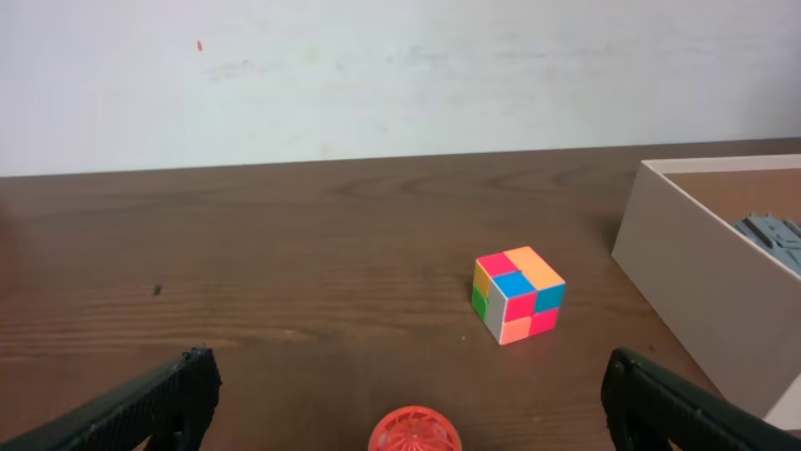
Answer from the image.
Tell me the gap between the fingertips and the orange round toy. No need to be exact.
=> Close to 157 millimetres.
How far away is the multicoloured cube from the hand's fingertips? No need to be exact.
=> 213 millimetres in a straight line.
